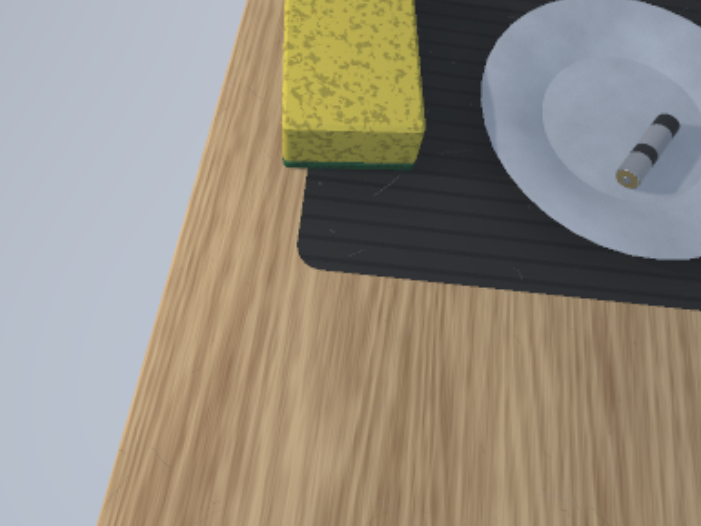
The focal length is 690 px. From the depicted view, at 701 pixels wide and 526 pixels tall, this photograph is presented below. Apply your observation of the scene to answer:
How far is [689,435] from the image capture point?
12.84 inches

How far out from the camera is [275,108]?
0.380 meters

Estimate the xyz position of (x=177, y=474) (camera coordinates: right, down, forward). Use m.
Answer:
(-0.072, 0.088, 0.305)

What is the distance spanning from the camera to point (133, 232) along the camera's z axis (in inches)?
52.49

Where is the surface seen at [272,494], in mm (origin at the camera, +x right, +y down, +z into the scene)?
(-32, 97, 305)

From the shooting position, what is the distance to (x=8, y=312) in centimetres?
125.9

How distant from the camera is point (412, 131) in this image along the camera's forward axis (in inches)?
13.20

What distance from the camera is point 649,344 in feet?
1.122

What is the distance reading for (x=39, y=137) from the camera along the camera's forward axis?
54.96 inches

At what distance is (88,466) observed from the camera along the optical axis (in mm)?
1173
